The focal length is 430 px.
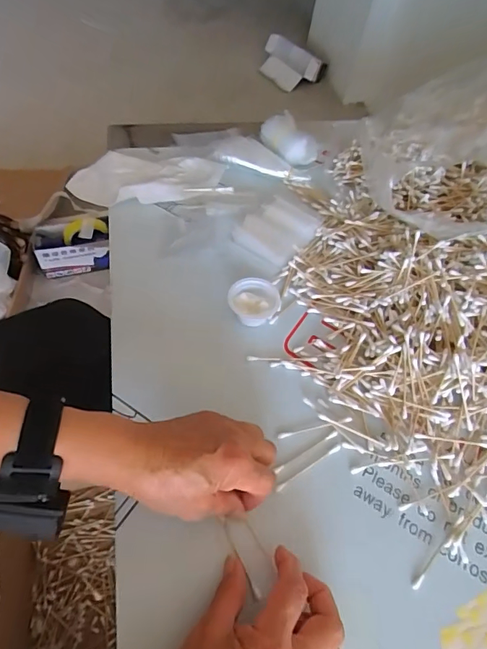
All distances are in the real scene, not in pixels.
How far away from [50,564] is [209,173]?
2.143 feet

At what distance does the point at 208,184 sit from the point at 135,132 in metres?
0.192

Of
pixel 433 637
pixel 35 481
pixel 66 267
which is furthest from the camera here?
pixel 66 267

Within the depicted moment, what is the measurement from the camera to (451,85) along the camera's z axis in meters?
0.640

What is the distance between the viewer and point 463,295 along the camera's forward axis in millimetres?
433

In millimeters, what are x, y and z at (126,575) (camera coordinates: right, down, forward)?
(-88, 190, 341)

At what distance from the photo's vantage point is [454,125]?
0.564m

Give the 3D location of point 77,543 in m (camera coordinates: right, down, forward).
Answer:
(-0.270, 0.356, 0.732)

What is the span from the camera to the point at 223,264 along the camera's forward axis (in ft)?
1.646

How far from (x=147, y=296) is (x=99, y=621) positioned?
20.58 inches

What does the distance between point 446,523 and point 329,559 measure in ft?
0.352

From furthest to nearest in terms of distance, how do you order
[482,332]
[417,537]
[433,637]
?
[482,332]
[417,537]
[433,637]

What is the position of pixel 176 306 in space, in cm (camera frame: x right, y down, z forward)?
(-7.5, -2.1, 48.4)

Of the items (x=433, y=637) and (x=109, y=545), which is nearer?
(x=433, y=637)

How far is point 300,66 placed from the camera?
153.4cm

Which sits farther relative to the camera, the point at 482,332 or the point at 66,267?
the point at 66,267

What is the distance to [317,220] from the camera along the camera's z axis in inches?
20.90

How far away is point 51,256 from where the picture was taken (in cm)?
97.8

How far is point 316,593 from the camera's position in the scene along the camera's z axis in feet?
1.048

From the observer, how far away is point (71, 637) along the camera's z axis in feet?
2.175

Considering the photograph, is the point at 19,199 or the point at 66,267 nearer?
the point at 66,267

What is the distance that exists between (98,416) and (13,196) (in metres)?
1.136

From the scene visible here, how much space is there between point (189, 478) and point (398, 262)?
311 mm
